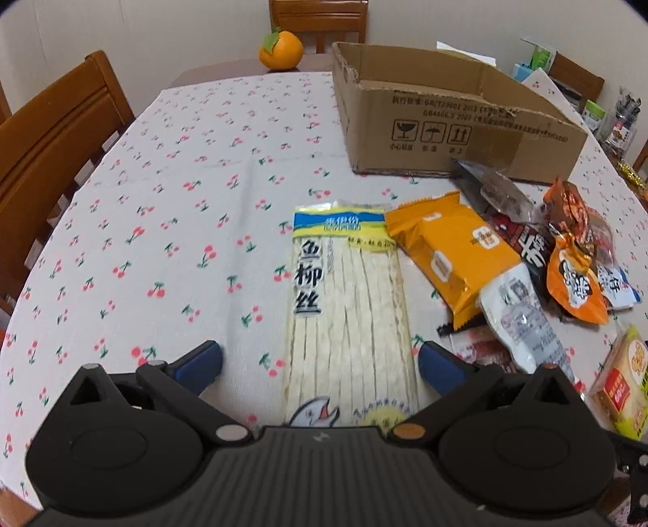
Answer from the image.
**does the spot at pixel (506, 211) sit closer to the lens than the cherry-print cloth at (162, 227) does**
yes

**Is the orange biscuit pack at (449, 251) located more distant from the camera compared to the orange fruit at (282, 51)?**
no

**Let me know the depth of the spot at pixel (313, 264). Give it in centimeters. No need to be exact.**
18 centimeters

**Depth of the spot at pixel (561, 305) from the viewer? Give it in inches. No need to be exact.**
6 inches

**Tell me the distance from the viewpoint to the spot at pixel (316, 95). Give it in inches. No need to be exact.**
14 inches

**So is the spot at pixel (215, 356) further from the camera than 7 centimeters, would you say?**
yes

